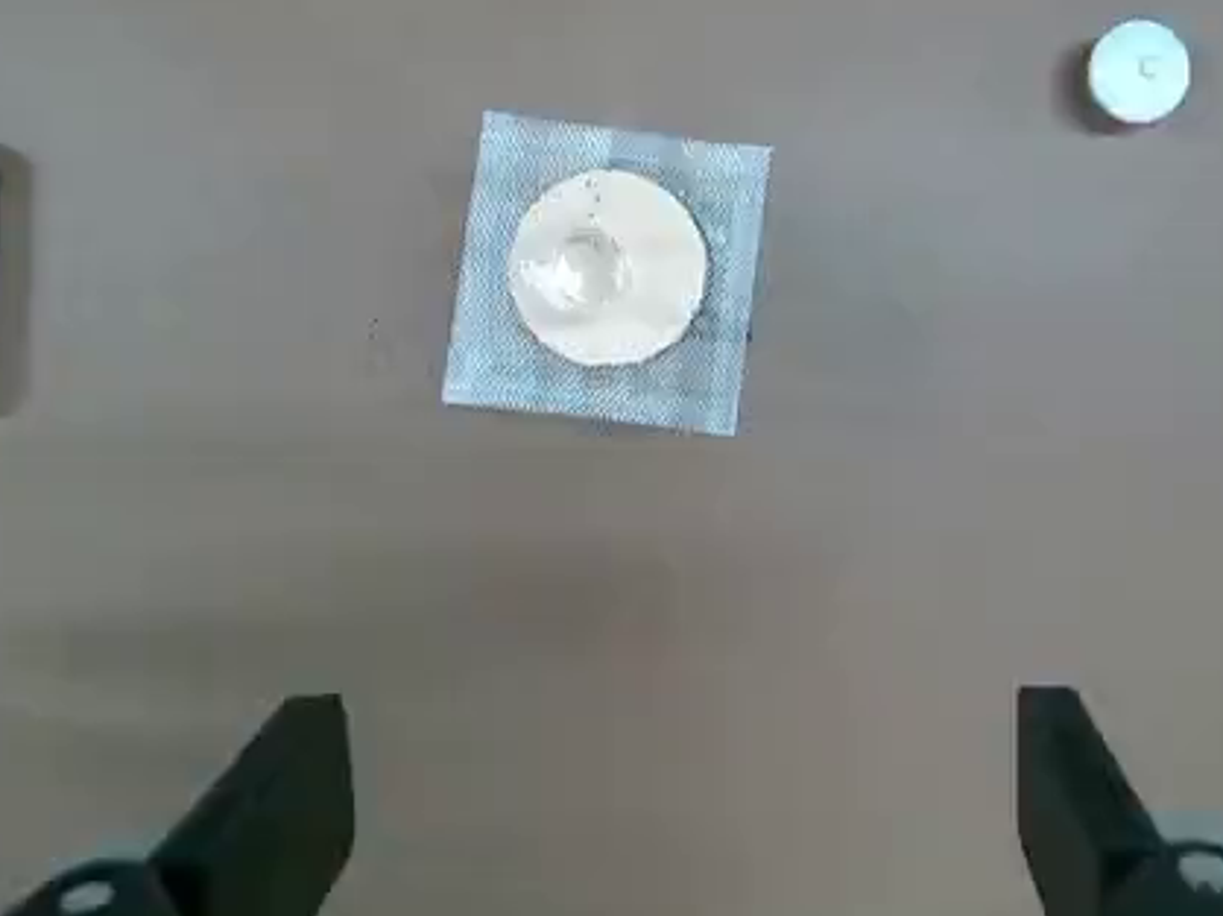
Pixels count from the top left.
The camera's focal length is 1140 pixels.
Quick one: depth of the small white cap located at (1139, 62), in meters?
about 0.585 m
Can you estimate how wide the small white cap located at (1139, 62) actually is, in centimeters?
about 5.2 cm
